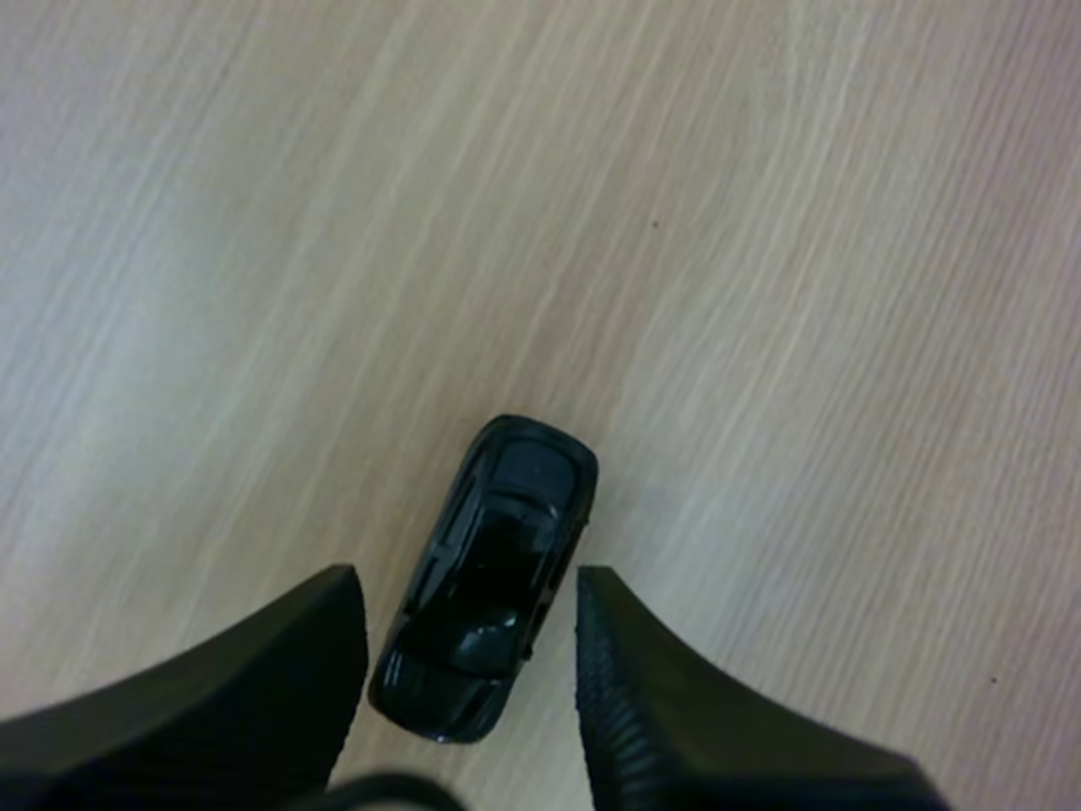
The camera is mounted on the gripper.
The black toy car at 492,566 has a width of 2.6 cm.
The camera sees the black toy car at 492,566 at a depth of 12.6 cm.
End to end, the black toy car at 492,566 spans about 6.6 cm.
